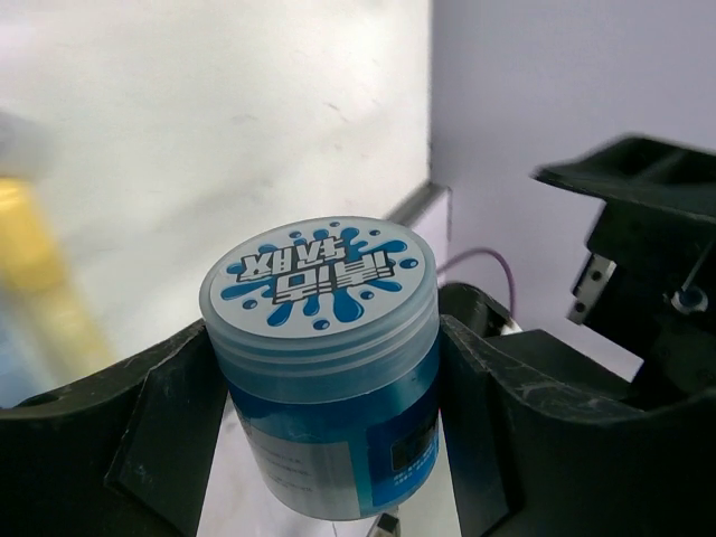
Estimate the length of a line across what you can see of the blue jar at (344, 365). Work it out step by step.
Physical size ≈ 8.7 cm
Edge pixels: (297, 223), (391, 505)
Size in the image = √((391 − 297)² + (505 − 223)²) = 297 px
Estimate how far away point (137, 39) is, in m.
0.211
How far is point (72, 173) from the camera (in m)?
0.197
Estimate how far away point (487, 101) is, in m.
0.601
